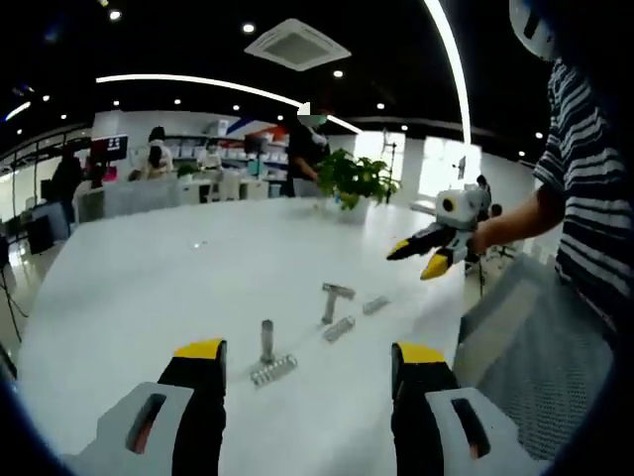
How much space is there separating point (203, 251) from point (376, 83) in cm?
398.1

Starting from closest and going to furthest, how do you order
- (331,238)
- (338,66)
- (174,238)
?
(174,238)
(331,238)
(338,66)

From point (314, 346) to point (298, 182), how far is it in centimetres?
145.5

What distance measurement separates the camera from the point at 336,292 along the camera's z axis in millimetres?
263

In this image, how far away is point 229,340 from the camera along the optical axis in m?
0.222

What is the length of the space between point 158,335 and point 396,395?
0.882 ft

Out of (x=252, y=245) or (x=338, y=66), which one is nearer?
(x=252, y=245)

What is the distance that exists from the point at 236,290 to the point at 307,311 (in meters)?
0.125

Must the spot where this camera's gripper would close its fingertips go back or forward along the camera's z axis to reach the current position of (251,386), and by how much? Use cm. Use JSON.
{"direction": "forward", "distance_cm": 5.2}

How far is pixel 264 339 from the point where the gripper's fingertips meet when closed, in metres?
0.093

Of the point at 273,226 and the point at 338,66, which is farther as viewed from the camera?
the point at 338,66

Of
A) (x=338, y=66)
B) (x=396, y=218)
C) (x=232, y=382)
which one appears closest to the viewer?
(x=232, y=382)

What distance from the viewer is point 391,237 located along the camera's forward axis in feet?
2.469

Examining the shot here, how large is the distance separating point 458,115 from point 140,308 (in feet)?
15.947

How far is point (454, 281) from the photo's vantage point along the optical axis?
1.423 feet

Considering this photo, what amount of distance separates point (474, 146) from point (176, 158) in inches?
255.10

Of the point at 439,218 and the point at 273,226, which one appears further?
the point at 273,226

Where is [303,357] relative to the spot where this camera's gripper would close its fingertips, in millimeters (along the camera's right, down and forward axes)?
(-14, 69, 101)

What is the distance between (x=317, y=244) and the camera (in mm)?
584

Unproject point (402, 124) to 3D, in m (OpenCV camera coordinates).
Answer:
(2.186, -2.970, 4.169)

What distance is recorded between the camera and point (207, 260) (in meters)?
0.414

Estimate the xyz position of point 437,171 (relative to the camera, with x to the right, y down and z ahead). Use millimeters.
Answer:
(2811, -1699, 3937)

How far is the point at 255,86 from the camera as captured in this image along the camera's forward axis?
10.988ft

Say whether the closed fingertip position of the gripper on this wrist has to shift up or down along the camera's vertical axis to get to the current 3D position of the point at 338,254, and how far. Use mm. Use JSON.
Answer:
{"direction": "up", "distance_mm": 38}

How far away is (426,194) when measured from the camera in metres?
4.209

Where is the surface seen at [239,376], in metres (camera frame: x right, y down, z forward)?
(-0.076, 0.134, 0.176)

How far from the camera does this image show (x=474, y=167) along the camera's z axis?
128.34 inches
